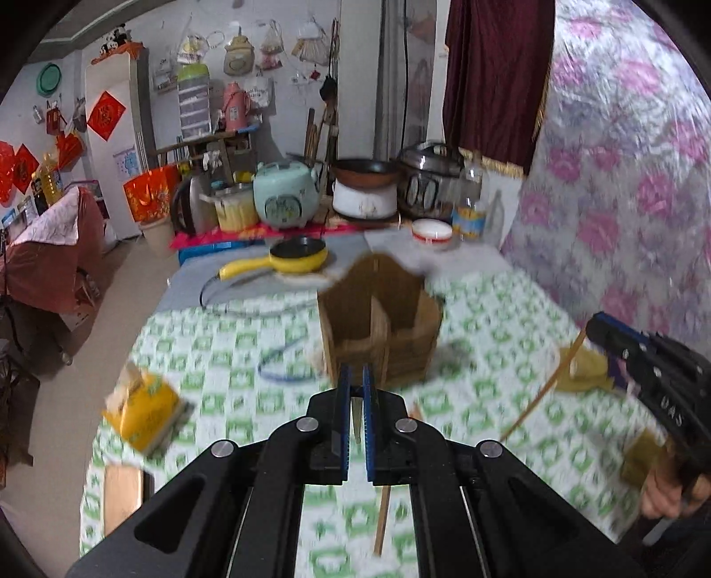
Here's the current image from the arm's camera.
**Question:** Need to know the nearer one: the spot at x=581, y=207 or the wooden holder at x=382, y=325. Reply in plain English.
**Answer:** Between the spot at x=581, y=207 and the wooden holder at x=382, y=325, the one more in the foreground is the wooden holder at x=382, y=325.

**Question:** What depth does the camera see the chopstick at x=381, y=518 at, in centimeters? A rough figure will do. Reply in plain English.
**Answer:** From where the picture was taken, the chopstick at x=381, y=518 is about 24 cm away.

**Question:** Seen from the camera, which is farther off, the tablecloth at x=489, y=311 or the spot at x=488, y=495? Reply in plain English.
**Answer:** In terms of distance to the camera, between the tablecloth at x=489, y=311 and the spot at x=488, y=495 the larger belongs to the tablecloth at x=489, y=311.

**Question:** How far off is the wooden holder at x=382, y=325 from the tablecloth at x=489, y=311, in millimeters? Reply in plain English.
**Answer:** A string stretched from the tablecloth at x=489, y=311 to the wooden holder at x=382, y=325 would measure 324 mm.

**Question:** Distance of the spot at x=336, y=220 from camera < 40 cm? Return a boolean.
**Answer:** False

